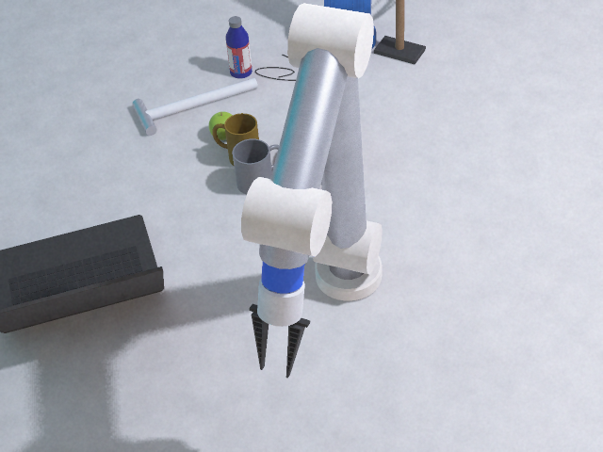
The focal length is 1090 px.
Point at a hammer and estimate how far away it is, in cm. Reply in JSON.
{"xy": [187, 104], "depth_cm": 255.7}
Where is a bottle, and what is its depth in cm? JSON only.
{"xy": [238, 49], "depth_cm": 258.2}
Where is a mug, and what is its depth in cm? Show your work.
Position in the image: (252, 162)
Edges: (244, 193), (257, 140)
Size in the image = √((257 - 244)² + (193 - 140)²) = 55 px
Physical size ≈ 12.0 cm
Distance from the camera = focal length · physical size / size in the image = 1090 · 12.0 / 55 = 237.8 cm
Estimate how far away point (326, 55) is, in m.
1.673
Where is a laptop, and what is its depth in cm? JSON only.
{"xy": [74, 270], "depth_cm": 222.1}
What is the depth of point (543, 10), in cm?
276.7
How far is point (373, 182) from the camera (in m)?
2.369
